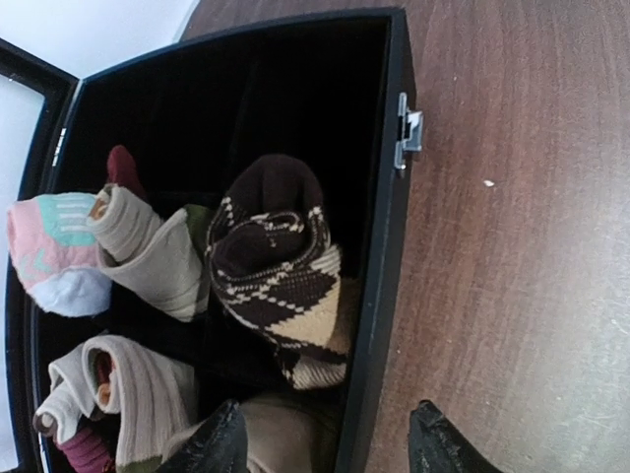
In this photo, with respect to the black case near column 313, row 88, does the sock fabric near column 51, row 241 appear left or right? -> left
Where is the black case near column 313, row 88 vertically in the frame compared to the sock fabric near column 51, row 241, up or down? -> up
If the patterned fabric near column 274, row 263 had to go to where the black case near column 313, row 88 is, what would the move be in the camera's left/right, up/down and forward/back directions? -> 1.2 cm right, 9.1 cm up, 4.8 cm forward
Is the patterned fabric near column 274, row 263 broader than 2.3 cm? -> yes
